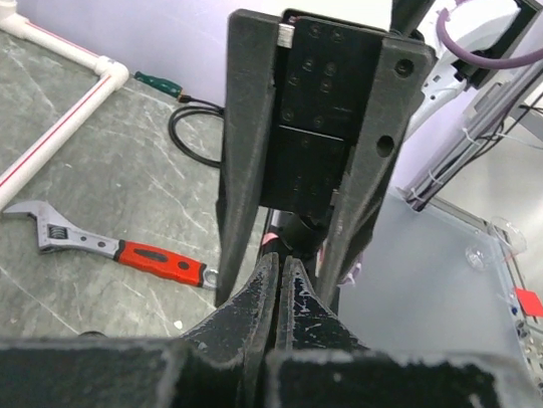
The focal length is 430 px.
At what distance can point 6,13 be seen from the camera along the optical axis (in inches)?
27.62

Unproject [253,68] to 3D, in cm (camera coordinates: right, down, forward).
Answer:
(-0.7, -5.7, 18.5)

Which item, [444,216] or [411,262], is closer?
[411,262]

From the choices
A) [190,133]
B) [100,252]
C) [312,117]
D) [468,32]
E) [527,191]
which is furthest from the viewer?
[527,191]

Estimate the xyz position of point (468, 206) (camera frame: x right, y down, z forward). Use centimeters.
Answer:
(51.1, 0.7, 108.9)

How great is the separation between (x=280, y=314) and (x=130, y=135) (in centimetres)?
64.0

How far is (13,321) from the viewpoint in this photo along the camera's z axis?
0.432 m

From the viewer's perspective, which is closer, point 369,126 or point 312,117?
point 369,126

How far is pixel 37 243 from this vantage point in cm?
49.7

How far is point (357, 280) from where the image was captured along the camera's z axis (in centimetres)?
67.4

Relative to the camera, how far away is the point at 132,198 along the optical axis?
0.600 m

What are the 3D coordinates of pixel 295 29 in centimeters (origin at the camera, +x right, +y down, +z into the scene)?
(1.1, -7.5, 18.8)

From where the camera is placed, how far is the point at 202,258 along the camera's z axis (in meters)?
0.579

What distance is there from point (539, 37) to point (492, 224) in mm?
447

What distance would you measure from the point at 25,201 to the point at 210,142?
0.319 meters

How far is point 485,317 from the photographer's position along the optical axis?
752mm

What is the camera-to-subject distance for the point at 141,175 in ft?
2.082

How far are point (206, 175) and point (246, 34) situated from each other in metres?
0.518

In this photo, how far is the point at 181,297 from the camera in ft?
1.726

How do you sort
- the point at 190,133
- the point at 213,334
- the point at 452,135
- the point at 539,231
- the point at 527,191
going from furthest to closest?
the point at 539,231
the point at 527,191
the point at 452,135
the point at 190,133
the point at 213,334

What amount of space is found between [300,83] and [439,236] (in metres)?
0.754

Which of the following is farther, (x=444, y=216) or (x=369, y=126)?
(x=444, y=216)

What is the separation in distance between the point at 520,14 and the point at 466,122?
0.398 metres
